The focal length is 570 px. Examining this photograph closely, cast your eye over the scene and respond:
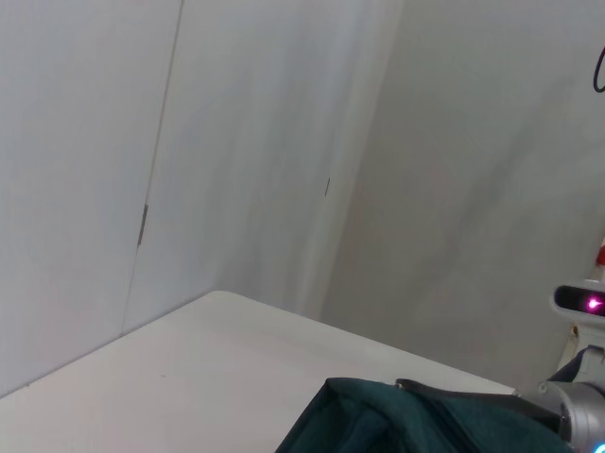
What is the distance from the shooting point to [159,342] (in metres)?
0.62

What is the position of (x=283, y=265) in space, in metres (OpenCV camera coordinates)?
(-0.025, 0.071, 1.112)

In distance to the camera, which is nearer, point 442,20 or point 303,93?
point 303,93

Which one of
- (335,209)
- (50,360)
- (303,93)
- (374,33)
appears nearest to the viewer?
(50,360)

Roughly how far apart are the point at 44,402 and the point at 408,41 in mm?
1293

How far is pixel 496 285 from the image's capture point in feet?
4.96

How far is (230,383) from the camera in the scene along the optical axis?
0.58 m

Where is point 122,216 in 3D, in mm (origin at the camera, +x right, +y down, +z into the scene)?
(-160, -12, 532)

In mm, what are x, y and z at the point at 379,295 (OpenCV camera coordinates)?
(231, 186, 1594)

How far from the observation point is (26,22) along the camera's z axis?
0.37m

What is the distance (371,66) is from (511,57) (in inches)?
15.33

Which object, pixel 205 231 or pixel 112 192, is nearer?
pixel 112 192

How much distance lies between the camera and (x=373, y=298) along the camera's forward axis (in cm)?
159.9

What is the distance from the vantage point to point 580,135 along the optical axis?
142.0 cm

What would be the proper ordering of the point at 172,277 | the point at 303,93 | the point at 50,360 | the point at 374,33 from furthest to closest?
the point at 374,33 > the point at 303,93 > the point at 172,277 > the point at 50,360

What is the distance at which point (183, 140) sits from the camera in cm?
59.5

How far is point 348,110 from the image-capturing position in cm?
122.2

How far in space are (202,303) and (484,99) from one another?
101.7cm

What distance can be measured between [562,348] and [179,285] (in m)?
1.18

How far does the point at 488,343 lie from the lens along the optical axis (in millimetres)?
1538

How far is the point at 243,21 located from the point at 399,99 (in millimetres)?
940

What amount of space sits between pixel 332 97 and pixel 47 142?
73.0 centimetres

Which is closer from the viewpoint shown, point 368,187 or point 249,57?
point 249,57
